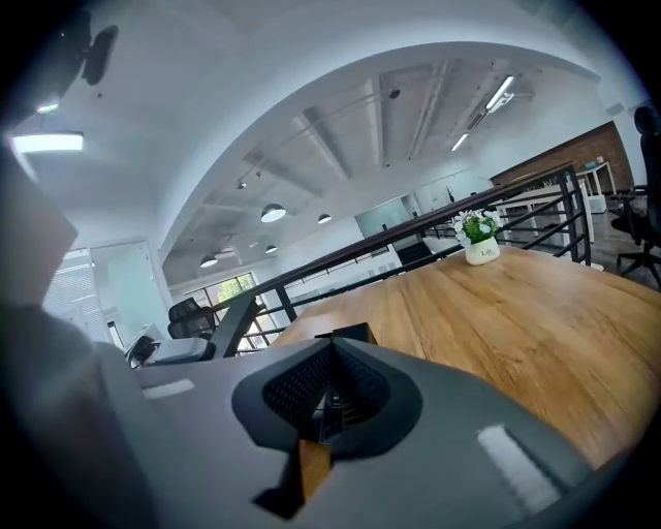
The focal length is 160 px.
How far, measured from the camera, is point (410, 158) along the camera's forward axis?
5177 mm

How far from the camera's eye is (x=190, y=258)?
13.344 ft

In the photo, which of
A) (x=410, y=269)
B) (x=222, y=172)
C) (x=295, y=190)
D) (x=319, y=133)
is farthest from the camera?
(x=295, y=190)

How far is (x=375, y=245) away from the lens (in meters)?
0.853

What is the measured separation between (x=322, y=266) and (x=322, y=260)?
0.109 ft

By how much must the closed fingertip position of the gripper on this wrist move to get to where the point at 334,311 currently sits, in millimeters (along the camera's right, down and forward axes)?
(12, 161, 548)

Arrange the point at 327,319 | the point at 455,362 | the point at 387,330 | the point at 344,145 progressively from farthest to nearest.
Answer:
the point at 344,145, the point at 327,319, the point at 387,330, the point at 455,362

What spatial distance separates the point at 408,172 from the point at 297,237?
539.6 cm

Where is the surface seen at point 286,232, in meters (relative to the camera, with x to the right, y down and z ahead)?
(-2.081, -1.297, 6.771)

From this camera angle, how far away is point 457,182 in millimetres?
4623

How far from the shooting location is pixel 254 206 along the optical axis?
4499 mm

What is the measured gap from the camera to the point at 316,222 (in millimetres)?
6574

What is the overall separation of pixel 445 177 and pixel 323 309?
274.79 inches

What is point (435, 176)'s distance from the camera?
16.559 ft

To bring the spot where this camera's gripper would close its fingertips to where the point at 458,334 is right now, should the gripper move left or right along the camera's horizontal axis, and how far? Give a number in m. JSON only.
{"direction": "right", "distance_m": 0.251}

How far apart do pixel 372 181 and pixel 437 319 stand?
658.3cm

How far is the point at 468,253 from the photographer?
1.484 feet

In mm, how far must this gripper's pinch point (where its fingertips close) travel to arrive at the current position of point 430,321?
333

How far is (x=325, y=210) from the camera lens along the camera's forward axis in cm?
640.6

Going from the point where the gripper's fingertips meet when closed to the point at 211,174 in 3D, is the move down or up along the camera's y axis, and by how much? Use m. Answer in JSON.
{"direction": "up", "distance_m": 0.883}

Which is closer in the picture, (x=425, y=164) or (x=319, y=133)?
(x=319, y=133)

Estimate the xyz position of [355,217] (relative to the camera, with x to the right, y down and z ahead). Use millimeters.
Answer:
(971, -1895, 6471)

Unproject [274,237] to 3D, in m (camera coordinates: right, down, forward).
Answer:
(-2.678, -1.129, 6.806)

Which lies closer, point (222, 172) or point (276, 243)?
point (222, 172)

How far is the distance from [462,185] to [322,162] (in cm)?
518.5

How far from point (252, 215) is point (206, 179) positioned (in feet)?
14.094
